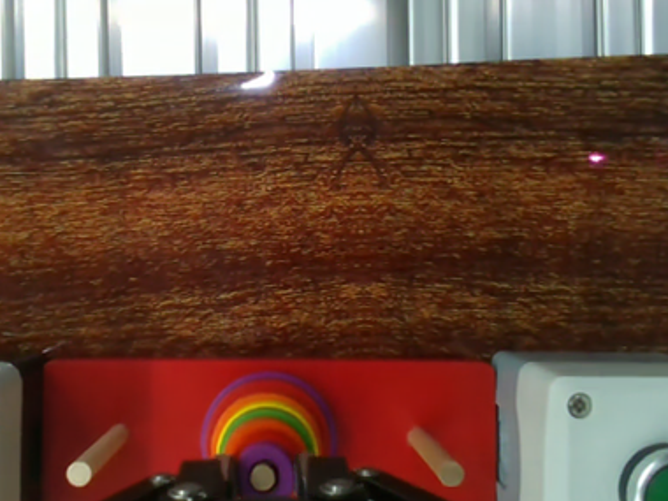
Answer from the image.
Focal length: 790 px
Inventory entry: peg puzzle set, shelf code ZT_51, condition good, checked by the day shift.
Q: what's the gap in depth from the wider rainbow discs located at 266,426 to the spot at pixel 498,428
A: 4.7 cm
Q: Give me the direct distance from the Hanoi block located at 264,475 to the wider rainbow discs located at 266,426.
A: 2.1 cm
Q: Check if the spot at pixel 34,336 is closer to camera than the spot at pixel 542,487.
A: No
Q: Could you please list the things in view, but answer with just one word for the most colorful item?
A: Rings
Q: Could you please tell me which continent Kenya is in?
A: Kenya is in Africa.
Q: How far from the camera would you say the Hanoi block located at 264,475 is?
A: 25.4 cm
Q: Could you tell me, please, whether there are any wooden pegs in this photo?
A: Yes, there are wooden pegs in the photo.
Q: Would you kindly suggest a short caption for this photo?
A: Stacked discs beside dark wood
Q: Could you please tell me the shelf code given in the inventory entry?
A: ZT_51
